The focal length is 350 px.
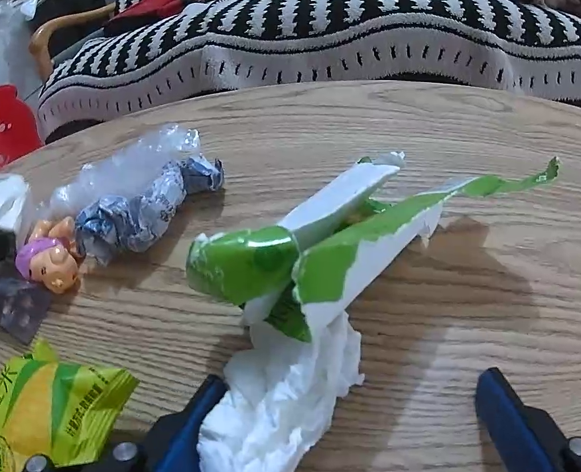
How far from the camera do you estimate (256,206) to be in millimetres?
193

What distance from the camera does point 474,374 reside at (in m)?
0.107

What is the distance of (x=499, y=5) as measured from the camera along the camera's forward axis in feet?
1.623

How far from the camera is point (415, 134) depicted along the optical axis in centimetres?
22.0

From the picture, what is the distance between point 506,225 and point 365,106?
0.151 m

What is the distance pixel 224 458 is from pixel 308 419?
0.026m

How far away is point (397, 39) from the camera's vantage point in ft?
1.838

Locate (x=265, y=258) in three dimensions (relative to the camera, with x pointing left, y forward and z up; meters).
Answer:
(0.006, 0.087, -0.006)

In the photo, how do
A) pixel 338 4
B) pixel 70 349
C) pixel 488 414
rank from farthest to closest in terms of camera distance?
pixel 338 4 → pixel 70 349 → pixel 488 414

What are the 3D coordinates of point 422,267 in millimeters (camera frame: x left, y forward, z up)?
(-57, 145, -13)

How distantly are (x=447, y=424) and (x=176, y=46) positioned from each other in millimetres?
786

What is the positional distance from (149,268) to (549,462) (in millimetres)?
186

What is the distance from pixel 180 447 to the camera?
74 millimetres

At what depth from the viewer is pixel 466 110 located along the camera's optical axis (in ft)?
0.787

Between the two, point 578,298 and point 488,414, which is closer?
point 488,414

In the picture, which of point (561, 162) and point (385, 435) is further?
point (561, 162)

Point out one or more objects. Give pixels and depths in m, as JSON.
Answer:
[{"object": "white tissue wad", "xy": [266, 442], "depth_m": 0.079}, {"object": "torn green-and-white wrapper", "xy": [318, 259], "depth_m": 0.085}]

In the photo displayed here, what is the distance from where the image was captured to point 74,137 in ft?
1.191
